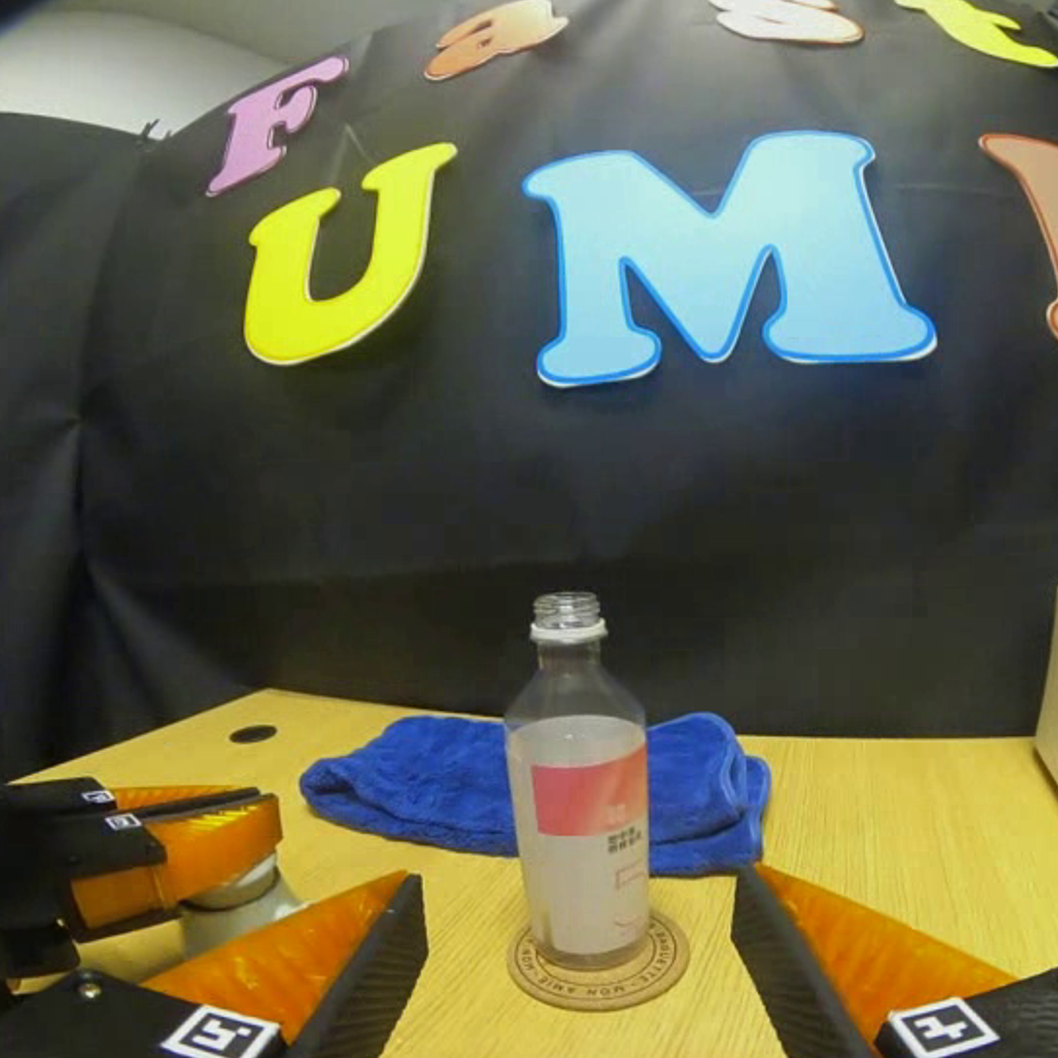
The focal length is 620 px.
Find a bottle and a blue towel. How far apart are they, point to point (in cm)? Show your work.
Bottle: at (573, 716), depth ≈ 24.5 cm
Blue towel: at (417, 784), depth ≈ 46.1 cm
Offset across the image ≈ 15.7 cm
Depth offset = 46.1 - 24.5 = 21.6 cm
Distance = √(offset across the image² + depth offset²) = √(15.7² + 21.6²) = 26.7 cm
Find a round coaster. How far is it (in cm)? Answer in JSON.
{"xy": [591, 988], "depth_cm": 25.4}
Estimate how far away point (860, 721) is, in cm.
54.4
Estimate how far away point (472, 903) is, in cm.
33.6
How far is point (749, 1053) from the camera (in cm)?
19.9
